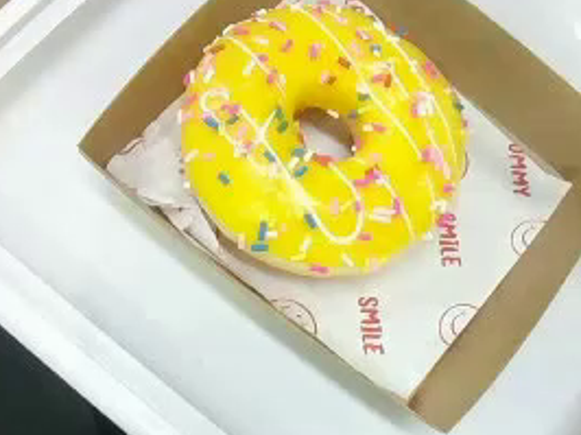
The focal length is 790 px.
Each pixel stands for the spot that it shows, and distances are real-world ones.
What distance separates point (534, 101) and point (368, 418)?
0.420 feet

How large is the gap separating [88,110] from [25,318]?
0.261 feet

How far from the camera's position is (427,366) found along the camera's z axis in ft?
0.83

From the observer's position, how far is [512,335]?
242 mm

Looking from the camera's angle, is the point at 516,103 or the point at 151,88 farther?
the point at 516,103

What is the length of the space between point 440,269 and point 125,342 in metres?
0.11

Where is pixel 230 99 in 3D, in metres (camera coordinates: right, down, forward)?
(-0.018, -0.036, 0.239)

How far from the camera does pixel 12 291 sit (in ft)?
0.75

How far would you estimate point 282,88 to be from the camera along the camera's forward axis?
243 mm

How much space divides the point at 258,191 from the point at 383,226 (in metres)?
0.04

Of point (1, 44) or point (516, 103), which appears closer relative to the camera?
point (1, 44)

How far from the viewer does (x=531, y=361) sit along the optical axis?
26.7cm

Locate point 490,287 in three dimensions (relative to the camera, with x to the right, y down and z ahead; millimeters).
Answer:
(69, 23, 266)

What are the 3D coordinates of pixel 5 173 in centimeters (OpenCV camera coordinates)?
(-9.4, -1.6, 25.1)

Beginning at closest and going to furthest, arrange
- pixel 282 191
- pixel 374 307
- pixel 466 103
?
pixel 282 191, pixel 374 307, pixel 466 103

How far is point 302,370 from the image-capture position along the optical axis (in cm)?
25.1

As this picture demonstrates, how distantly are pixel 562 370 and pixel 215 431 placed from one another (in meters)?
0.13

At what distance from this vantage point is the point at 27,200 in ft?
0.82

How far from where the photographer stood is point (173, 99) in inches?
10.19

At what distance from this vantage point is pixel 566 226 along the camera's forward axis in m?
0.27

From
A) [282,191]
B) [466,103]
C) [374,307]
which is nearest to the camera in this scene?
[282,191]

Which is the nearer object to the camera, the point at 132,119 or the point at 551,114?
the point at 132,119

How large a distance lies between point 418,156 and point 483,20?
0.06 m
